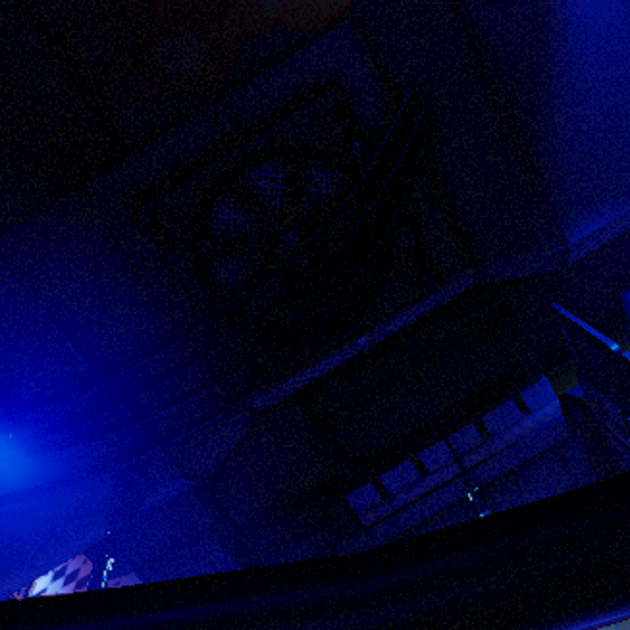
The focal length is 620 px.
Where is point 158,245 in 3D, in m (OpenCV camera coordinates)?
(-2.97, -1.33, 12.16)

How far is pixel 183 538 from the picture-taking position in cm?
1373

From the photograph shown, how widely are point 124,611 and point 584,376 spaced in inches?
503

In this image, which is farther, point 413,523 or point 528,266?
point 413,523

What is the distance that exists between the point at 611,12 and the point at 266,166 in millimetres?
6466

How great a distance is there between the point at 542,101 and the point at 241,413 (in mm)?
8604

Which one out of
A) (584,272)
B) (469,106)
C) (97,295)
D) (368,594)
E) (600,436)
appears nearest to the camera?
(368,594)

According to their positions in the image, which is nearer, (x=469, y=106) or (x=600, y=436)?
(x=469, y=106)

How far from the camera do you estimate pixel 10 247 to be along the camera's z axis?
10724 mm

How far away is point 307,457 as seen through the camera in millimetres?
15084

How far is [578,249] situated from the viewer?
469 inches

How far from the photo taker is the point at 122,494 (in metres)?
11.3

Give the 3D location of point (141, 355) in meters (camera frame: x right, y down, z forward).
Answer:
(-2.42, 0.58, 8.88)

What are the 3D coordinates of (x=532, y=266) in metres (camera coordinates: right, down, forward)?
(4.55, -0.99, 12.53)

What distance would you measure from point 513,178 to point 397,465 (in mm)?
6404

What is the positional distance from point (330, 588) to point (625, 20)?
39.5 ft

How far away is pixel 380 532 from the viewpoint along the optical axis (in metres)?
13.5

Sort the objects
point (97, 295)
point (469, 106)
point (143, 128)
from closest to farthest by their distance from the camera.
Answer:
point (469, 106), point (97, 295), point (143, 128)

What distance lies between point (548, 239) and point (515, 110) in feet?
8.39

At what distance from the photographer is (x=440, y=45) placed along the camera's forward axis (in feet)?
34.5

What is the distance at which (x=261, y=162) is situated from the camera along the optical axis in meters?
11.4

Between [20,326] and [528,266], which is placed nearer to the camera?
[20,326]

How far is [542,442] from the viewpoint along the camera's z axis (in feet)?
43.3
